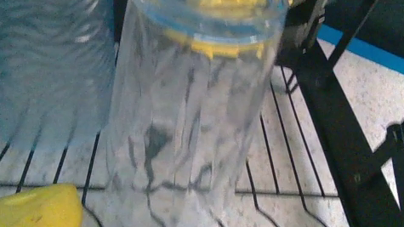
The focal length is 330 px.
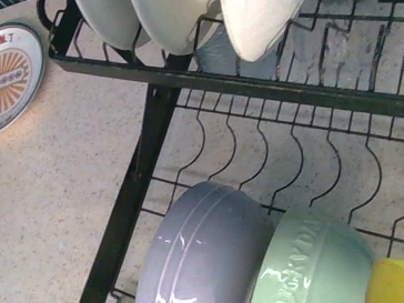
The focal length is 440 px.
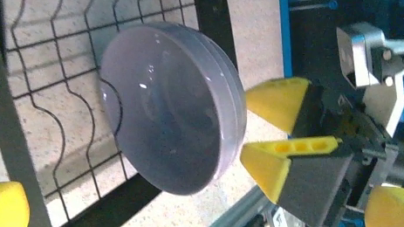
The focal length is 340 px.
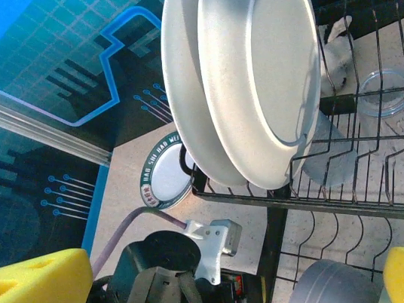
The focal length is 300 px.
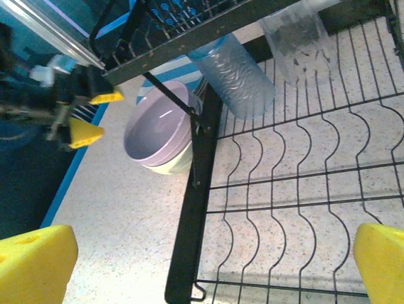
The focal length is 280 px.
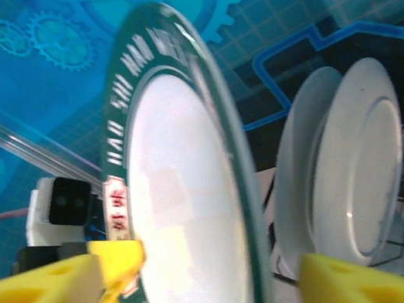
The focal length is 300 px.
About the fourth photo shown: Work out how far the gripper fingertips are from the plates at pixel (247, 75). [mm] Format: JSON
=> {"estimate_mm": 132}
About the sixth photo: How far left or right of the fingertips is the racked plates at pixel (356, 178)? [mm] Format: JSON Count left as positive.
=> {"left_mm": -115}
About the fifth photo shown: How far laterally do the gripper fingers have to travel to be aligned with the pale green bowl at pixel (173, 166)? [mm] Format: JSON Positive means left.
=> {"left_mm": 63}
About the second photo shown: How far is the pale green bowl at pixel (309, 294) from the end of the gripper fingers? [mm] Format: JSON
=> {"estimate_mm": 206}
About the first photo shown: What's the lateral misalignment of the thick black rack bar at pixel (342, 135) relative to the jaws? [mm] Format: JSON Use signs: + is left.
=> {"left_mm": -69}
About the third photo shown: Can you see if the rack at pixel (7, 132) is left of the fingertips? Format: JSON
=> {"estimate": true}
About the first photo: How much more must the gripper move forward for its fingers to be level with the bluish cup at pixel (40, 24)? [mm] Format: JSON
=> {"estimate_mm": 92}
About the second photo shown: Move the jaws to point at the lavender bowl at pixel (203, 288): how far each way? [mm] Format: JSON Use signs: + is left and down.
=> {"left_mm": -39, "down_mm": 160}
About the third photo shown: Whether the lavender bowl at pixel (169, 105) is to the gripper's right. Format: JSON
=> {"estimate": false}
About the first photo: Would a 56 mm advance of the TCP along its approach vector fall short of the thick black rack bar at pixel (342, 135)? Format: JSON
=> {"estimate": true}
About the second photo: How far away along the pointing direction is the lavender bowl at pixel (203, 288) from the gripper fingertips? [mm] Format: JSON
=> {"estimate_mm": 145}
